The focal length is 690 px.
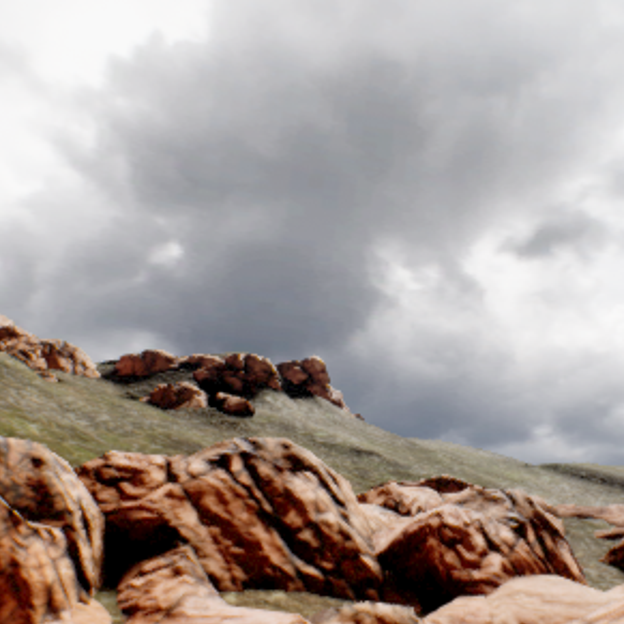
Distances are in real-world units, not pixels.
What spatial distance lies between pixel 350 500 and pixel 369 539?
145 inches

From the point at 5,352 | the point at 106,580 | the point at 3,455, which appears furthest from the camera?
the point at 5,352

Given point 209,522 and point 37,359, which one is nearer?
point 209,522

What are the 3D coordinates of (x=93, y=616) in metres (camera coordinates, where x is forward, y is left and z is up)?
(27.69, 8.01, -11.73)

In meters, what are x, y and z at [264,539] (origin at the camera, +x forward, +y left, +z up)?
(35.56, 2.07, -11.70)

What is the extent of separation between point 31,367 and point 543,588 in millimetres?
63493

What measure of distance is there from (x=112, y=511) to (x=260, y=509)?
7.13m

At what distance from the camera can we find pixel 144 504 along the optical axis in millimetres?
35307

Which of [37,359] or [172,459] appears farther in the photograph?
[37,359]

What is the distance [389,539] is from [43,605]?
1842cm

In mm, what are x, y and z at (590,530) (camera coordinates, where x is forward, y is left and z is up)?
(58290, -25414, -19979)

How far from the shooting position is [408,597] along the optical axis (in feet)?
115

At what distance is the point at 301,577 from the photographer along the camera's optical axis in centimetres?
3445

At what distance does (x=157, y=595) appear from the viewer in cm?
2959

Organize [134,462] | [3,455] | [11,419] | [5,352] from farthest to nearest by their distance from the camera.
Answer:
[5,352] > [11,419] > [134,462] > [3,455]

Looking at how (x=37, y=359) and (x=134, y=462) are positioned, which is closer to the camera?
(x=134, y=462)

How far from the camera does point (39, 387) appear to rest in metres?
73.6

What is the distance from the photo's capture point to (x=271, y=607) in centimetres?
3145

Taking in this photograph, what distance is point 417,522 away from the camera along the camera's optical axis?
123 ft

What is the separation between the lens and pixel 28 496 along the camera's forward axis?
29.7 m

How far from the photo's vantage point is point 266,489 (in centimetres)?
3807

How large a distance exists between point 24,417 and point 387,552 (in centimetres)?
3503

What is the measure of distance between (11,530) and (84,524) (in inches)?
203
